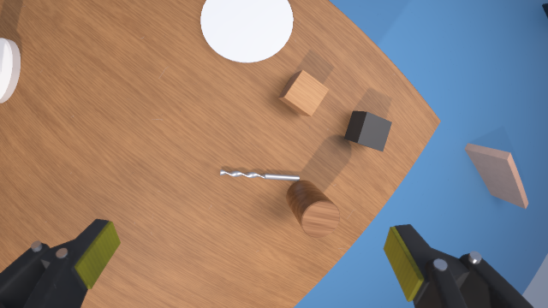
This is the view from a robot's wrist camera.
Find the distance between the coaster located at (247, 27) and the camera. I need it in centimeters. It's 25.1 centimeters away.
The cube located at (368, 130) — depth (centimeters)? The cube located at (368, 130) sits about 26.1 centimeters away.
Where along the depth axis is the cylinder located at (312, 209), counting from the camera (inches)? It's 9.0 inches away.
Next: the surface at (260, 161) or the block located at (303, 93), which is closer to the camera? The block located at (303, 93).
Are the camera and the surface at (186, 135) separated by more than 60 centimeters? no
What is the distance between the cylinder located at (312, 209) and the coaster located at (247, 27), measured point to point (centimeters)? 19.6 centimeters
